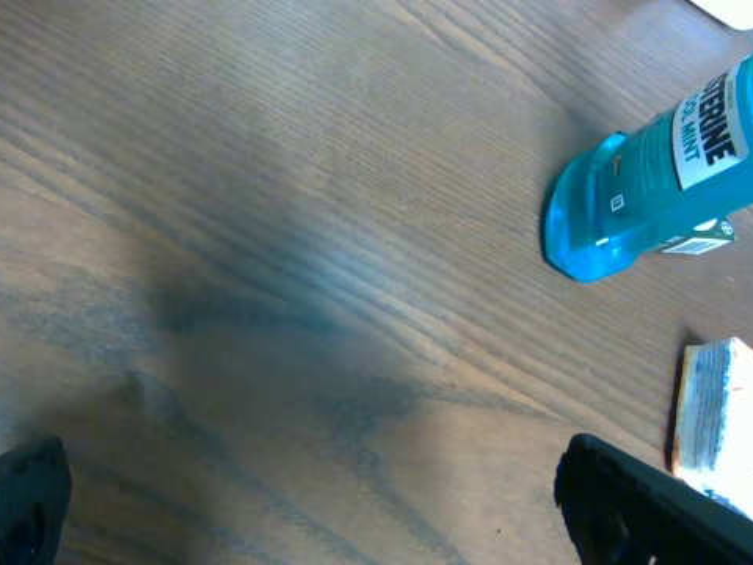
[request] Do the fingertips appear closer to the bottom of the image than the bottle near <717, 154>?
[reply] Yes.
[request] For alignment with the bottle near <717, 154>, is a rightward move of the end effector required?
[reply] Yes.
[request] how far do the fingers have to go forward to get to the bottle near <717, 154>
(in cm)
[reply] I'd say 11.0 cm.
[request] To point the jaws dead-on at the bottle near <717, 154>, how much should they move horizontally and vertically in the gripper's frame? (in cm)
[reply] Shift 14.5 cm to the right and 3.5 cm up.
